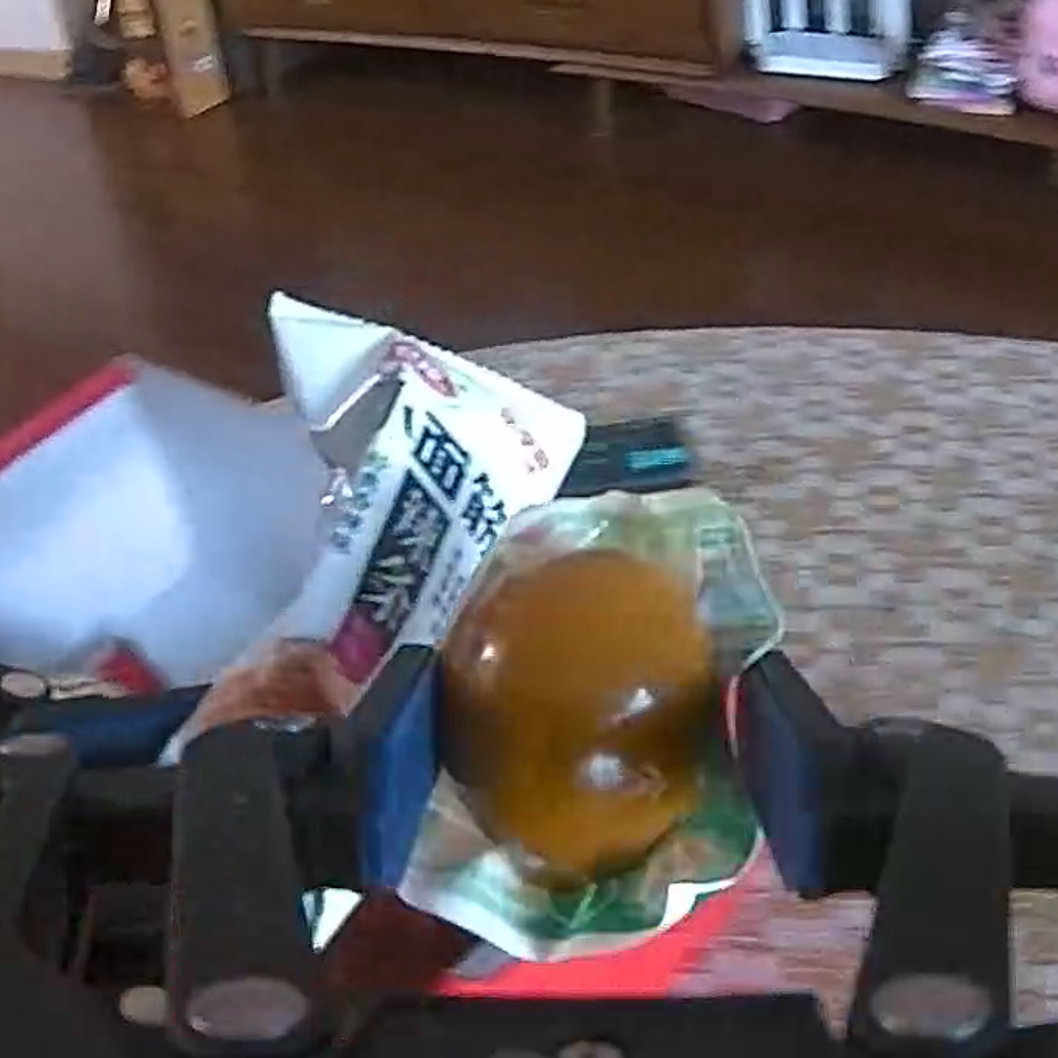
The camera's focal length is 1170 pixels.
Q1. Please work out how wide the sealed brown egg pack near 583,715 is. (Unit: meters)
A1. 0.033 meters.

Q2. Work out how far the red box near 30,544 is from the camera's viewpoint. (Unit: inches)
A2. 16.1 inches.

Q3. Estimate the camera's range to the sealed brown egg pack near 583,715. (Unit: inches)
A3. 4.9 inches.

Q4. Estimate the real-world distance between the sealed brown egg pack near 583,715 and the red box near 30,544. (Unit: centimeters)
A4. 35.7 centimeters.

